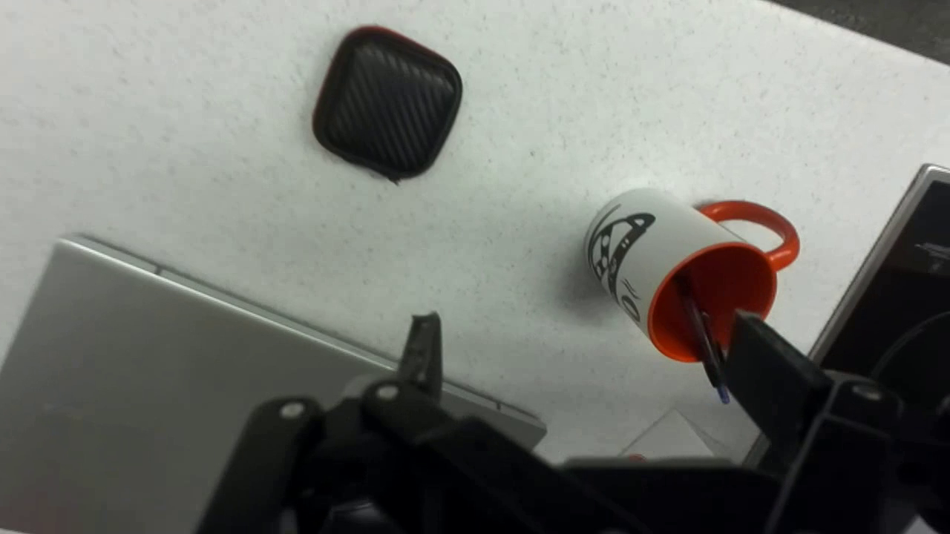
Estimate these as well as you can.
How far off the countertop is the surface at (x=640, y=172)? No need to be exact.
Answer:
0 millimeters
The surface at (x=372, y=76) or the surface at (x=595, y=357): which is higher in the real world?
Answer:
the surface at (x=372, y=76)
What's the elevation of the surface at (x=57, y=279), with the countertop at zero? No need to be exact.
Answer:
18 millimeters
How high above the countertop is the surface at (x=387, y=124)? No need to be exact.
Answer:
31 millimeters
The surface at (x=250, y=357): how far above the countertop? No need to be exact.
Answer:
18 millimeters
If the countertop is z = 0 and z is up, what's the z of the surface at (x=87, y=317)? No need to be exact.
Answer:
18 millimeters
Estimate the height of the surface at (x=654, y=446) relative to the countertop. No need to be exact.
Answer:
17 millimeters
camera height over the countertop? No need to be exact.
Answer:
343 millimeters
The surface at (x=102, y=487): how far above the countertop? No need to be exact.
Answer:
15 millimeters
